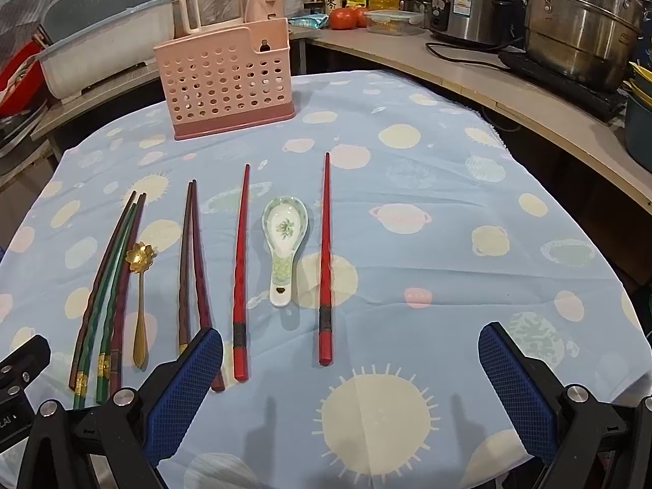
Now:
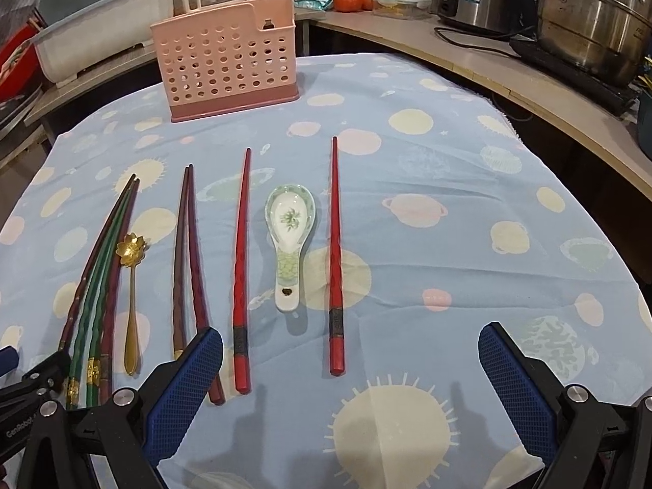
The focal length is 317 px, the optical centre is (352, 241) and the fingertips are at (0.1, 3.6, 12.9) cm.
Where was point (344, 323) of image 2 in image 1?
[333, 319]
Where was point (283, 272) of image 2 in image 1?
[277, 273]
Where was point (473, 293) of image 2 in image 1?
[454, 292]
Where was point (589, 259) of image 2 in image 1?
[569, 258]
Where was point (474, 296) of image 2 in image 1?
[455, 294]
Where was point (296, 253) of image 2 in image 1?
[290, 258]
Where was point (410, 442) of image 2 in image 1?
[392, 427]
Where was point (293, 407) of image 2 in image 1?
[286, 393]
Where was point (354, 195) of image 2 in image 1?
[344, 205]
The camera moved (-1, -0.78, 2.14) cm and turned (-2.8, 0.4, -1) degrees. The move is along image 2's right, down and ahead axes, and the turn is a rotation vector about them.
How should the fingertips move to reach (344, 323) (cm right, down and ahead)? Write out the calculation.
Match in image 1: (333, 319)
Lens distortion: small
With the camera's turn undone = (333, 319) rotated by (2.8, -0.4, 1) degrees = (330, 302)
Shift in y = 302 - 323 = -21 px
Pixels from centre = 302 - 241 = 61 px
Depth = (focal length * move down - pixels from centre * move ahead) / shift = (317 * (-0.78) - 61 * 2.14) / (-21) = (-247.26 - 130.54) / (-21) = -377.8 / (-21) = 18.0 cm
Right of the camera ~ -0.5 cm
Down from the camera ~ 4.8 cm
From the fingertips = (right, down, depth) - fingertips = (-0.5, 4.8, 18.0) - (0.1, 3.6, 12.9) = (-0.6, 1.2, 5.1) cm
Between the fingers? no
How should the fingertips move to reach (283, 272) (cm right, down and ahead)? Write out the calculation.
Match in image 1: (277, 273)
Lens distortion: small
With the camera's turn undone = (277, 273) rotated by (2.8, -0.4, 1) degrees = (275, 256)
Shift in y = 256 - 272 = -16 px
Pixels from centre = 256 - 241 = 15 px
Depth = (focal length * move down - pixels from centre * move ahead) / shift = (317 * (-0.78) - 15 * 2.14) / (-16) = (-247.26 - 32.1) / (-16) = -279.36 / (-16) = 17.5 cm
Right of the camera = (x - centre x) * depth / focal length = (283 - 352) * 17.5 / 317 = -3.8 cm
Down from the camera = (y - centre y) * depth / focal length = (272 - 241) * 17.5 / 317 = 1.7 cm
From the fingertips = (right, down, depth) - fingertips = (-3.8, 1.7, 17.5) - (0.1, 3.6, 12.9) = (-3.9, -1.9, 4.6) cm
Between the fingers? no
